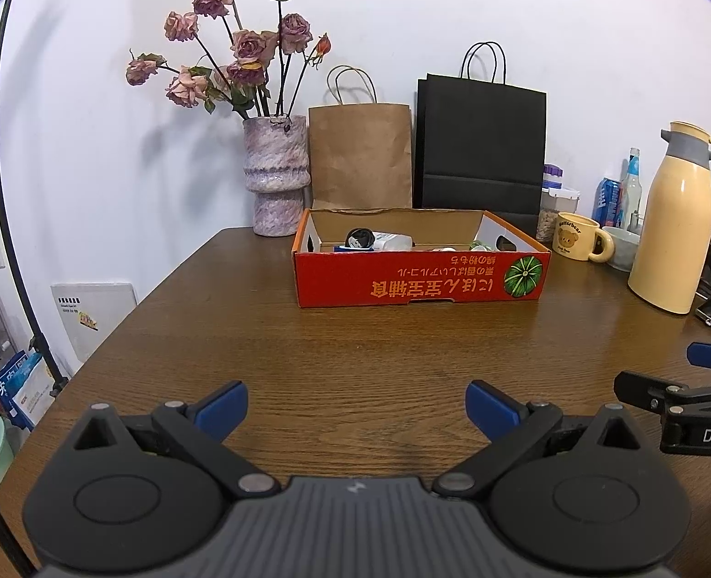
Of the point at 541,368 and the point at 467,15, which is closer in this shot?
the point at 541,368

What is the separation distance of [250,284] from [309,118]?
38.8 cm

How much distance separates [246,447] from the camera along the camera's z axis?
0.22 meters

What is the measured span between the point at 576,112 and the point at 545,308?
22.95 inches

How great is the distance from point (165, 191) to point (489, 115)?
0.76 meters

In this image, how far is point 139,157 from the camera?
27.53 inches

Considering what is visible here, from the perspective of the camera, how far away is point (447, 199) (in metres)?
0.63

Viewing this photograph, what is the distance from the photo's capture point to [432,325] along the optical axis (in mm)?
375

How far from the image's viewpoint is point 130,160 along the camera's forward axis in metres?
0.70

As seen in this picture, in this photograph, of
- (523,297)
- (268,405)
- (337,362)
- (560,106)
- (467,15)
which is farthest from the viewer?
(560,106)

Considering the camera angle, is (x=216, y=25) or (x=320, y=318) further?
(x=216, y=25)

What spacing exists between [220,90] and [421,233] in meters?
0.46

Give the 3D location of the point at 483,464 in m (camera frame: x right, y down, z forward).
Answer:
(0.028, 0.038, 0.064)

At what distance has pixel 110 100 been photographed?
0.62 meters

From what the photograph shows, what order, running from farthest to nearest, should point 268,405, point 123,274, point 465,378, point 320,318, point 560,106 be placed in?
point 123,274, point 560,106, point 320,318, point 465,378, point 268,405

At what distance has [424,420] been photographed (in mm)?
249

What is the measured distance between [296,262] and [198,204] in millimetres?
527

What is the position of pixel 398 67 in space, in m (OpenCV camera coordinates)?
(0.092, -0.475, 0.618)

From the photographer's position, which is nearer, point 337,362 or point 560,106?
point 337,362

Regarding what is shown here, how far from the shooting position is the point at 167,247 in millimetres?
806

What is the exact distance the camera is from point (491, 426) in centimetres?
11.1

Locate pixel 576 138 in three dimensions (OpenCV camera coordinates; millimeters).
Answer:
(545, -379, 657)

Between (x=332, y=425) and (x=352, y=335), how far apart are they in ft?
0.41
